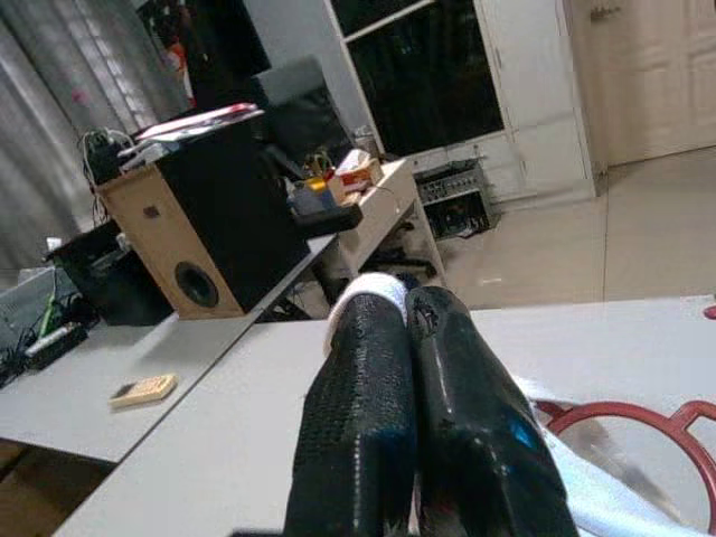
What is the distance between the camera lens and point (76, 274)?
108.4 cm

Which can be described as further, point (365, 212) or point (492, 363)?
point (365, 212)

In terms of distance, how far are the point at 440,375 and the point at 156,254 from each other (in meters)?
0.963

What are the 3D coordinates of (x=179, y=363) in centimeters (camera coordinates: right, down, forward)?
(-35.6, 18.1, 89.6)

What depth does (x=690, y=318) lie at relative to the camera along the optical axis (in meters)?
0.489

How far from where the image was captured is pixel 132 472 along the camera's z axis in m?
0.661

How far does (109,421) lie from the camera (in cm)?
81.2

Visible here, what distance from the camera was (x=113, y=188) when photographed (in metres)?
0.853

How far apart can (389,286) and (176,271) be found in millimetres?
918

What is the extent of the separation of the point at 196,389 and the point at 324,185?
55.6cm

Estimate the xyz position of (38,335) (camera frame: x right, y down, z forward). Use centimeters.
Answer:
(-86.5, 17.2, 122.2)

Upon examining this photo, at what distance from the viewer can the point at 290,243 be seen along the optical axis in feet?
3.415

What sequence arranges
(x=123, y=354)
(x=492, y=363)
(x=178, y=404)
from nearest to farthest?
(x=492, y=363)
(x=178, y=404)
(x=123, y=354)

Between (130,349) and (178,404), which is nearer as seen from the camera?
(178,404)

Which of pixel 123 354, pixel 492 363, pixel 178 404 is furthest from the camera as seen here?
pixel 123 354

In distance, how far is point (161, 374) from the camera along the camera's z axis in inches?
35.07

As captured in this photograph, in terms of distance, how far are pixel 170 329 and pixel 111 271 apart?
0.187 metres

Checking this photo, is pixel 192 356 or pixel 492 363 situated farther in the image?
pixel 192 356

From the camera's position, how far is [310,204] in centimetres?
112.8

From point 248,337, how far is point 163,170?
1.112 feet

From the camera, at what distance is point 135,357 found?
1008 mm

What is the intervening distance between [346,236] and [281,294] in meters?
0.292

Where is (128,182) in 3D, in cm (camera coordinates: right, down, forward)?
(-42.4, -16.1, 83.0)
